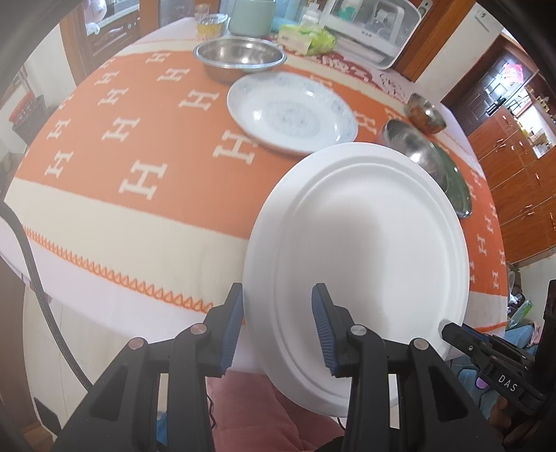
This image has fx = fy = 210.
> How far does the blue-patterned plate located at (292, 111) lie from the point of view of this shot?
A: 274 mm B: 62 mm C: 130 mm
A
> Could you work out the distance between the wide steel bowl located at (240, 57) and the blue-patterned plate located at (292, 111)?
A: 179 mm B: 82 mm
A
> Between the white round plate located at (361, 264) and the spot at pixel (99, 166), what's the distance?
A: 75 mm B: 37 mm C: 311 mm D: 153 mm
C
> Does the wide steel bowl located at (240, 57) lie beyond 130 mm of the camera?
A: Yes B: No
A
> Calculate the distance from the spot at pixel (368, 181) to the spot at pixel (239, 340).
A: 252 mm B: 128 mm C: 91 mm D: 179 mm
D
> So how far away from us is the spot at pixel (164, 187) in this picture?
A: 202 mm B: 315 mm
A
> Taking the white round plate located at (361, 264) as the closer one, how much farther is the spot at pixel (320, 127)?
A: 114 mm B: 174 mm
A
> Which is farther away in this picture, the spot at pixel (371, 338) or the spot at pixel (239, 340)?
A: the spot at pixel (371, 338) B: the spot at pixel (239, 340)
B
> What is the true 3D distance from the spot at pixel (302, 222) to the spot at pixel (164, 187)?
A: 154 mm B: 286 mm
A
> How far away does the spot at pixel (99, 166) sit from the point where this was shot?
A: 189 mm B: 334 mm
A
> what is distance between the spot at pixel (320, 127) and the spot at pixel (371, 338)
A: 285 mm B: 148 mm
A
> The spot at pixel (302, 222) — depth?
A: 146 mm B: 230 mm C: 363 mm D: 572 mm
A
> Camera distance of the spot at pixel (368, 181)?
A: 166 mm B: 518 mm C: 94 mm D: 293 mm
A
